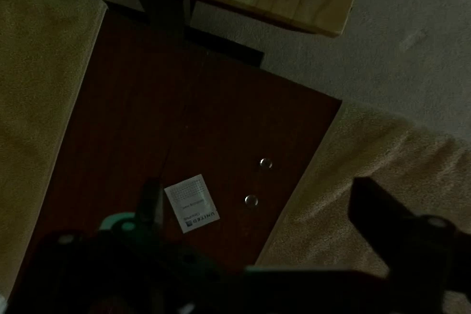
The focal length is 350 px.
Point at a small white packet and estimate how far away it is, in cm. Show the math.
Pixel: (188, 194)
Endpoints: (182, 181), (201, 225)
Size in the image = √((201 − 182)² + (225 − 181)²) = 48 px
Physical size ≈ 7.9 cm
Distance from the camera = focal length × physical size / size in the image = 350 × 7.9 / 48 = 57.6 cm
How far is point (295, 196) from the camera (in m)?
0.562
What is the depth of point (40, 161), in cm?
55.0
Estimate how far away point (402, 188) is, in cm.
55.6
